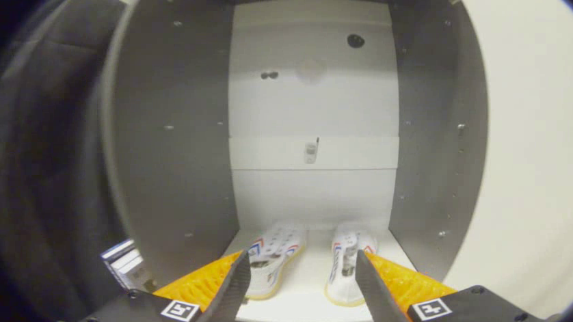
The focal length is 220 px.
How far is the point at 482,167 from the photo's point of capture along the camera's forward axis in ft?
0.506

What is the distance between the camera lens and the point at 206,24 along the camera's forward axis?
291mm

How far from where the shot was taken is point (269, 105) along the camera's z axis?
42.8cm

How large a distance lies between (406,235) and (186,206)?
1.202ft

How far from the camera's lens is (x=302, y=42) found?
0.399 metres

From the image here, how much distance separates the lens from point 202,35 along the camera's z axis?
288mm

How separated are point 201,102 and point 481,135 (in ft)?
1.217

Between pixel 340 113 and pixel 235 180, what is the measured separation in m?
0.264

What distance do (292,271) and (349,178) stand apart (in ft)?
0.764

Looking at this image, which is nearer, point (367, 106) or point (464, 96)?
point (464, 96)

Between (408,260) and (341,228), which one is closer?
(408,260)

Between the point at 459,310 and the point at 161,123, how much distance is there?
0.996 ft

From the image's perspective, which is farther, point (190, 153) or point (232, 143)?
point (232, 143)

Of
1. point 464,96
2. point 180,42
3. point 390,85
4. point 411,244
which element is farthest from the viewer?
point 390,85

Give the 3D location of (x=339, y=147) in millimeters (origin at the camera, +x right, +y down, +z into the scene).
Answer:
(102, -31, 426)

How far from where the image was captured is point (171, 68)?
0.233 meters

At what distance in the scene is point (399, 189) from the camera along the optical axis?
0.397 metres

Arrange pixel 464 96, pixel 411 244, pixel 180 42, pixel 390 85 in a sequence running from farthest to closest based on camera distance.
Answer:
1. pixel 390 85
2. pixel 411 244
3. pixel 180 42
4. pixel 464 96

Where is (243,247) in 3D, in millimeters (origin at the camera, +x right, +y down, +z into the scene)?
(-89, 192, 405)

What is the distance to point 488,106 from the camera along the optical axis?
0.454 feet

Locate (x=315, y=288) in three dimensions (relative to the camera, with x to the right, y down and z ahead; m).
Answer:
(0.038, 0.217, 0.282)

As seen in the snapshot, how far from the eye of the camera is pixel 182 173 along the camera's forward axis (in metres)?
0.278

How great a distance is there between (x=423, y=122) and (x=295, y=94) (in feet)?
0.799
